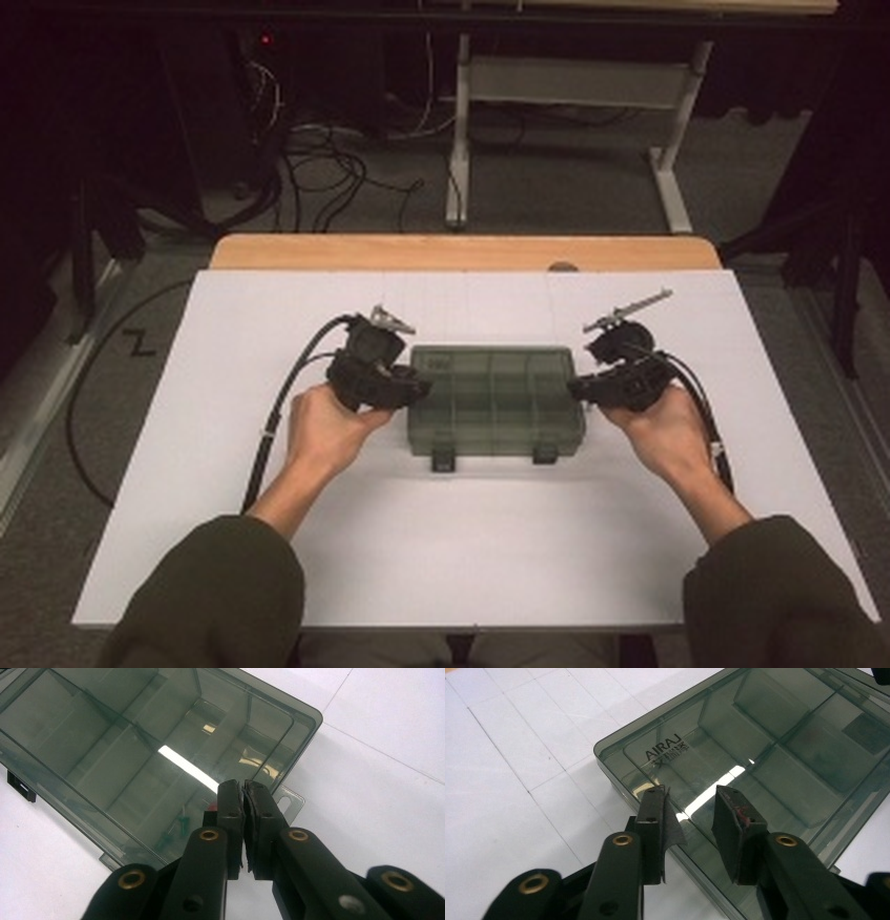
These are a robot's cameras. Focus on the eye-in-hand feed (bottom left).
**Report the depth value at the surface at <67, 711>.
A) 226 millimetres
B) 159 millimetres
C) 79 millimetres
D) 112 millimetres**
B

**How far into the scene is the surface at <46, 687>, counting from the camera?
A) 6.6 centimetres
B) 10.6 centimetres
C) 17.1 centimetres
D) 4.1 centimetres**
C

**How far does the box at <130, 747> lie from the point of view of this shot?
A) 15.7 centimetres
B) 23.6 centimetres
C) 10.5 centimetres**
A

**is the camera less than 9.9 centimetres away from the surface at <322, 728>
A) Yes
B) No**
B

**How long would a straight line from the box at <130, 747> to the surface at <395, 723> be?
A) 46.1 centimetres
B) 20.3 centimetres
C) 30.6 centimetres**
B

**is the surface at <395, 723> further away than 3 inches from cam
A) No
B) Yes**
B

